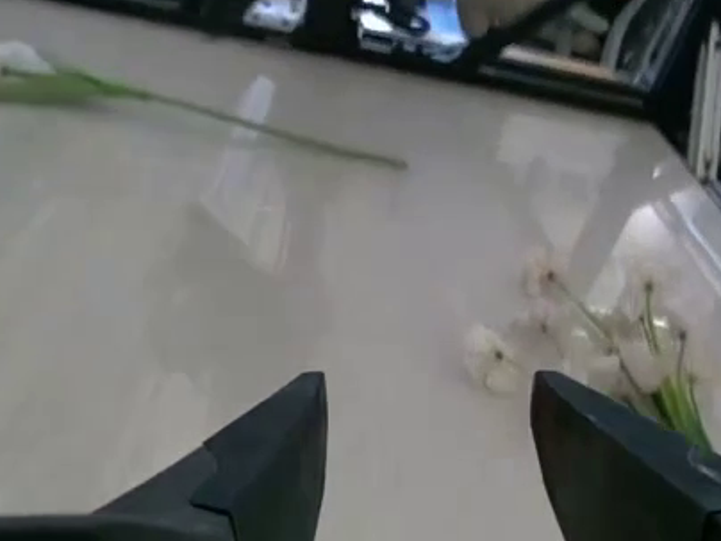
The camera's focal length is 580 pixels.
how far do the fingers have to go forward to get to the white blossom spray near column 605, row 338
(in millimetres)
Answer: 183 mm
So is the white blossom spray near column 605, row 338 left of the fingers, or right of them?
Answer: right
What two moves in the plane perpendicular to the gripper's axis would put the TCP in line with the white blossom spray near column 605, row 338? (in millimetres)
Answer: right 110 mm, down 67 mm
